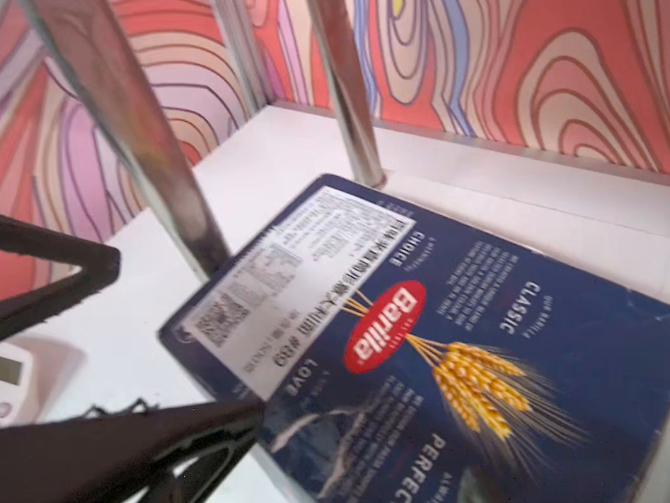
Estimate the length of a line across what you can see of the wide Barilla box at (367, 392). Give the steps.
Physical span ~ 21.5 cm
Edge pixels: (176, 314), (629, 499)
Apparent span = sqrt((629 - 176)**2 + (499 - 314)**2) = 489 px
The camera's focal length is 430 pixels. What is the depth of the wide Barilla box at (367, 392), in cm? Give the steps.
Distance = focal length * physical span / apparent span = 430 * 21.5 / 489 = 18.9 cm
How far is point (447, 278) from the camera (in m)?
0.218
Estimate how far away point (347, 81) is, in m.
0.332
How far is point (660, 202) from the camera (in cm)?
39.5
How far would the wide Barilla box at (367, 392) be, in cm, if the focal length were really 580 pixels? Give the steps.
Distance = focal length * physical span / apparent span = 580 * 21.5 / 489 = 25.5 cm
